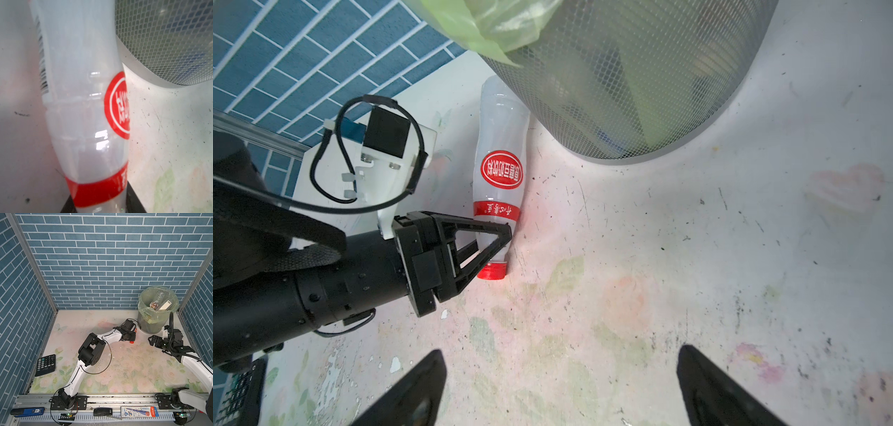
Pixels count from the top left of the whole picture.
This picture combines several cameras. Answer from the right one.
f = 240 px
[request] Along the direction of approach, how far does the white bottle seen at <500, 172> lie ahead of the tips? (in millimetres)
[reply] 177 millimetres ahead.
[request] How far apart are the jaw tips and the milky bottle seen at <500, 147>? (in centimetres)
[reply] Roughly 20.2 centimetres.
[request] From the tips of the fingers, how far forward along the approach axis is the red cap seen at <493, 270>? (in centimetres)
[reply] About 13.9 centimetres.
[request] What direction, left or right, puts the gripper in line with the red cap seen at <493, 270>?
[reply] Going by the photo, left.
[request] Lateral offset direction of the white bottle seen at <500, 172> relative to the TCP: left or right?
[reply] Going by the photo, left.
